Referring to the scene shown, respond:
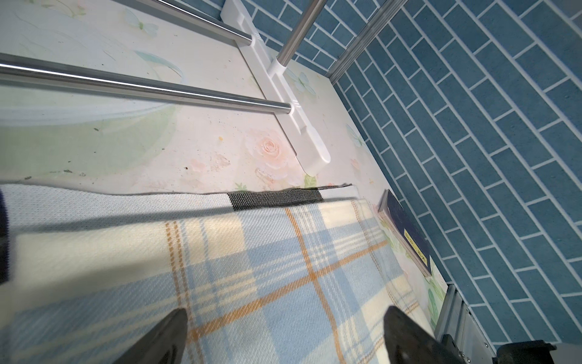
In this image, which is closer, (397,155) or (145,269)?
(145,269)

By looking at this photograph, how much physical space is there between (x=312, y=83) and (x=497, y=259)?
65.4 cm

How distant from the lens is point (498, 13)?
0.472 metres

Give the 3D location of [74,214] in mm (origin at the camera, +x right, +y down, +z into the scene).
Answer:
(-151, 13, 146)

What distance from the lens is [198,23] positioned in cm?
32.2

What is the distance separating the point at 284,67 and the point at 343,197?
25.2cm

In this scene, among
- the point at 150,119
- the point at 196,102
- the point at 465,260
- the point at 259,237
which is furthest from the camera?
the point at 465,260

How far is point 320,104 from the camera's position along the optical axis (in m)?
0.569

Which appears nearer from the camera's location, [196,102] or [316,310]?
[316,310]

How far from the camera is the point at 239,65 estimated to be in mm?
393

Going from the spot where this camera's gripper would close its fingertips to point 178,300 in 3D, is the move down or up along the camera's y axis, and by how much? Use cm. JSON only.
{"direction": "down", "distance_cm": 2.2}

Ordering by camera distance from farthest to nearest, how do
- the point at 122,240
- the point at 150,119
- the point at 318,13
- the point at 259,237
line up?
the point at 318,13
the point at 150,119
the point at 259,237
the point at 122,240

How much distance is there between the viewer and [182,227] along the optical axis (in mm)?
160

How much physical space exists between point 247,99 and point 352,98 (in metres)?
0.563

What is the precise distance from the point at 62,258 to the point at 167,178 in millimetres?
107

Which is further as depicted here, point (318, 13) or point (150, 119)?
point (318, 13)

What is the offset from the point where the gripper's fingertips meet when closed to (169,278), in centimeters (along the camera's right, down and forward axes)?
(-8.4, 0.6, 5.3)

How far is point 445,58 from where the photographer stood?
1.780 feet

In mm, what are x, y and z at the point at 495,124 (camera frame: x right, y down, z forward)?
(510, -161, 491)

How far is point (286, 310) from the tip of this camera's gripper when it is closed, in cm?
11.6

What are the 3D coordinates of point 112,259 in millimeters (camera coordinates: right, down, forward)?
(-111, 38, 130)

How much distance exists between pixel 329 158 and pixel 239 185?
0.573 ft

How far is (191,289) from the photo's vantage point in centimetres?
15.6

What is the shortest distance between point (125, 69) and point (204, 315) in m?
0.270

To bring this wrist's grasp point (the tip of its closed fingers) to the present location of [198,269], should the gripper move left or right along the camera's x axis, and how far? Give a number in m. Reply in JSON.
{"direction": "left", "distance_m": 0.069}

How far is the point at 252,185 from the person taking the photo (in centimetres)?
27.8

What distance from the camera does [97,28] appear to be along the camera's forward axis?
240 mm
